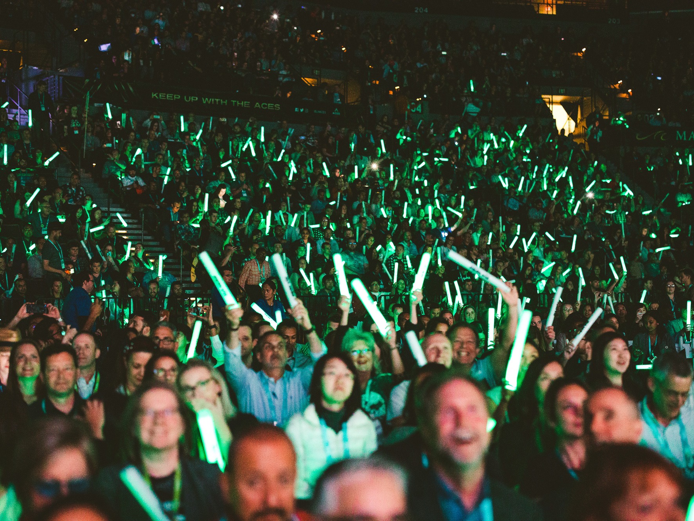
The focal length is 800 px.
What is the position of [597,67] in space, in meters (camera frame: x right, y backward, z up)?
(8.80, -27.95, 6.78)

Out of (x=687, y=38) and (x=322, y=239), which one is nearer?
(x=322, y=239)

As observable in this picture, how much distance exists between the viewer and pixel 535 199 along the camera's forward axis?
60.5 ft

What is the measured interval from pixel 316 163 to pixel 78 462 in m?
15.2

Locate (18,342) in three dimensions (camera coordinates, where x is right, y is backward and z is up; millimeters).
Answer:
(-2208, -5374, -551)

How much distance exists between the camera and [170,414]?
353 cm

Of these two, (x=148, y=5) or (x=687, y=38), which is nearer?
(x=148, y=5)

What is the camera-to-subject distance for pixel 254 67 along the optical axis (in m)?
21.8

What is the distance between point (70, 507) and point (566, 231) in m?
16.3

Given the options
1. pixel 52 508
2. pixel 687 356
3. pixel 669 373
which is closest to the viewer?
pixel 52 508

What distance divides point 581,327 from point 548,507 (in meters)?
6.01

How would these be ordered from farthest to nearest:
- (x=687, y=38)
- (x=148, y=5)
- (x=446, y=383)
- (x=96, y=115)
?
(x=687, y=38) > (x=148, y=5) > (x=96, y=115) > (x=446, y=383)

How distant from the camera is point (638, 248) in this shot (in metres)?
17.3

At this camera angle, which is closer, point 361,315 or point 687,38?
point 361,315

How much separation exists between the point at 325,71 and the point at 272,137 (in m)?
7.82

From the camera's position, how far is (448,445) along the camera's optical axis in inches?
119

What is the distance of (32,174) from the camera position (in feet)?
47.4

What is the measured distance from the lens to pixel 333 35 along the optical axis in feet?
84.8

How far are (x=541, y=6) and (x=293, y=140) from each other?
17326 millimetres

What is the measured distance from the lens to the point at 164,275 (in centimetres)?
1292

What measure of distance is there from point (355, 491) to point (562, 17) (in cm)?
3158

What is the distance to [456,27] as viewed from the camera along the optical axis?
29.8m

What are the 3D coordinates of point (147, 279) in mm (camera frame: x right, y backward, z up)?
(-3108, -12471, -299)
